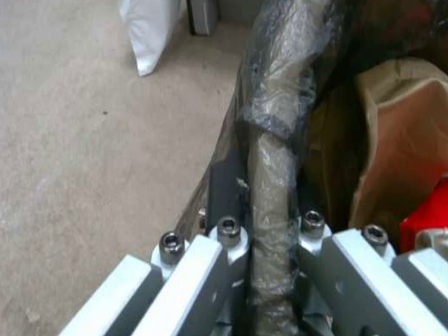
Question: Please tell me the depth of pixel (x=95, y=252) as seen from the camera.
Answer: 0.557m

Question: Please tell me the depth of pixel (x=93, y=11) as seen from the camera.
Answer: 1.048m

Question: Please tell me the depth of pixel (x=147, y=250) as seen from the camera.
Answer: 0.549m

